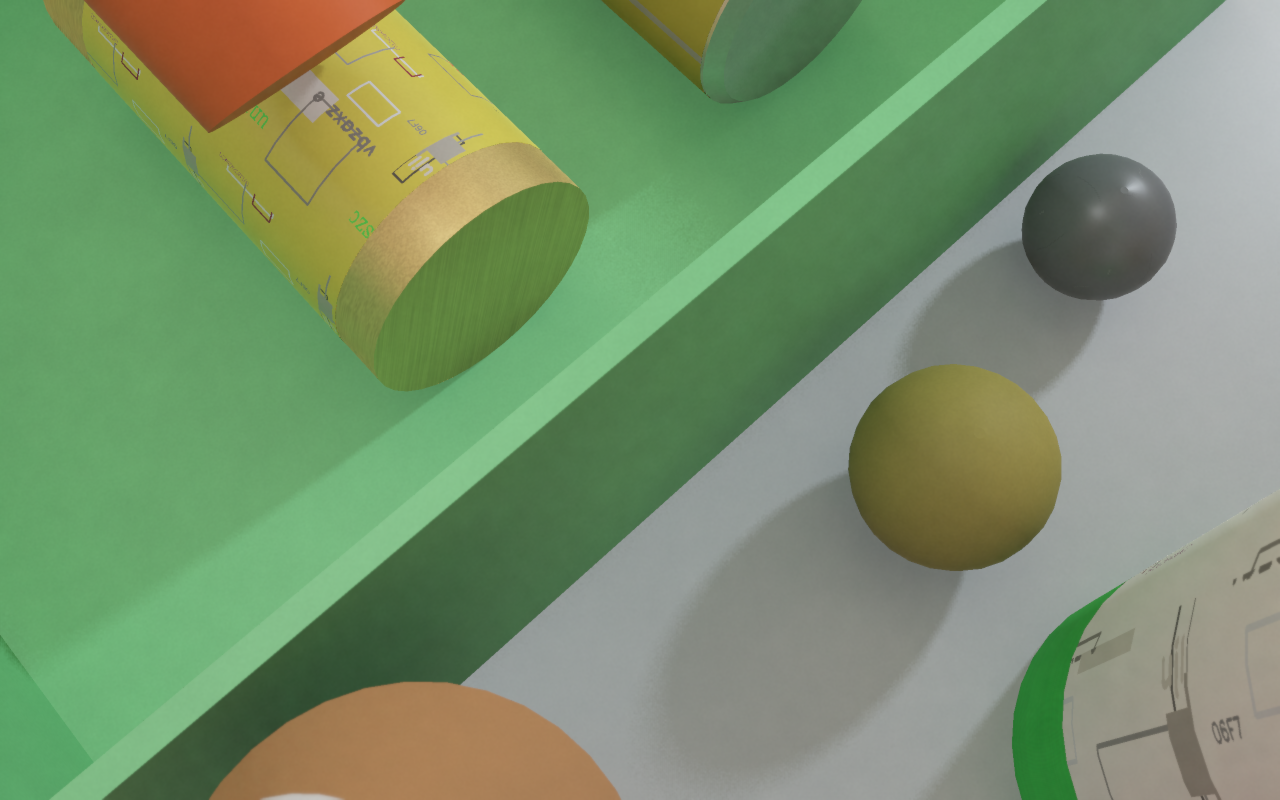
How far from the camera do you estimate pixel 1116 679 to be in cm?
24.3

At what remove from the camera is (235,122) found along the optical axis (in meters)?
0.297

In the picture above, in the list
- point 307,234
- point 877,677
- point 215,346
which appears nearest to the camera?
point 307,234

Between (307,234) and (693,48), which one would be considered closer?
(307,234)

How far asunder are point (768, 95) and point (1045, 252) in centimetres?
9.8

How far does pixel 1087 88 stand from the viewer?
0.334 metres

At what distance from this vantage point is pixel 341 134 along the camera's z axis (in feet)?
0.943

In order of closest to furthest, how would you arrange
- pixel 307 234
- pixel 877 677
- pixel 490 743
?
pixel 490 743 < pixel 307 234 < pixel 877 677

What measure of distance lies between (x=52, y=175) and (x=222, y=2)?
15.7 centimetres

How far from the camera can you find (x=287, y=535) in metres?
0.324

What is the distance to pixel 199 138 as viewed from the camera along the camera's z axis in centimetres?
30.5

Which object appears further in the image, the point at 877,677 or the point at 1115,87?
the point at 1115,87

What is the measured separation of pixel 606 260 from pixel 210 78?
13.4 cm

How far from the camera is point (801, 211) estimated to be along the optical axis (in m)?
0.228

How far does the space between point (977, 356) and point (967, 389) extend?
5.9 centimetres

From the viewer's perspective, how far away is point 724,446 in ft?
1.096

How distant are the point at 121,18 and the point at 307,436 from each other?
0.409ft

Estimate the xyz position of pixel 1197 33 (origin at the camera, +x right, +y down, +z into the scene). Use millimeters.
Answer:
(174, -115, 385)

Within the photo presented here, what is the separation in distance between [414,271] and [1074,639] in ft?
0.567

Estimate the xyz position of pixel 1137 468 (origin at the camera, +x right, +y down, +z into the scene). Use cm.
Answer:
(13.5, 1.9, 33.4)

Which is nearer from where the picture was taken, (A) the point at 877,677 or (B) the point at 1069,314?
(A) the point at 877,677

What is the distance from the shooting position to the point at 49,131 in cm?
36.9

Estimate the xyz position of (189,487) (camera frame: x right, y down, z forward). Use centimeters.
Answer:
(-12.0, 2.3, 32.9)
